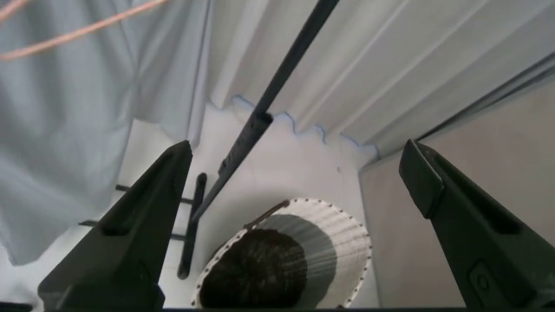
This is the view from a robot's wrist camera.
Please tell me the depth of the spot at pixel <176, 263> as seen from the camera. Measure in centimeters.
about 98.0 centimeters
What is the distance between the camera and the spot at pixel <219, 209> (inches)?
about 44.5 inches
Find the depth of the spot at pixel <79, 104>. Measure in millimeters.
about 428 millimeters
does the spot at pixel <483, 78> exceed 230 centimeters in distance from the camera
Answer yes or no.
no
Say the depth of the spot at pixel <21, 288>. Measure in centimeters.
about 79.8 centimeters
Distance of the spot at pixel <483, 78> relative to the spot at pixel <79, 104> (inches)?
about 53.4 inches
